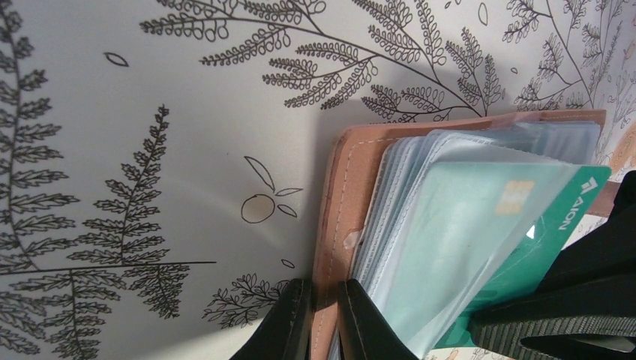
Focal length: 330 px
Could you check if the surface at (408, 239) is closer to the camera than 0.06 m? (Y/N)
N
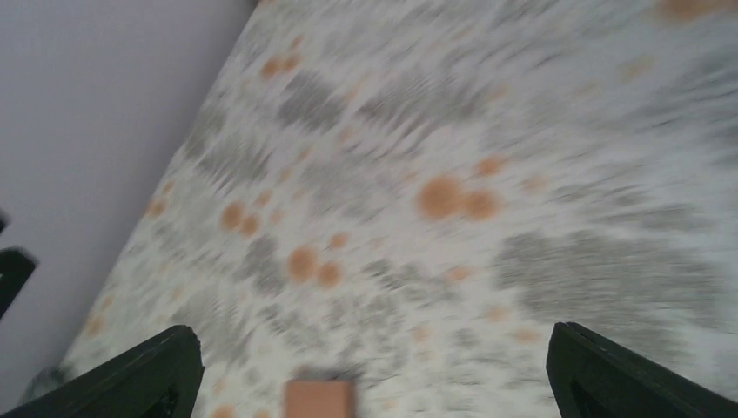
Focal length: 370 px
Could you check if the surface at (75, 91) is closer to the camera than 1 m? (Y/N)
Y
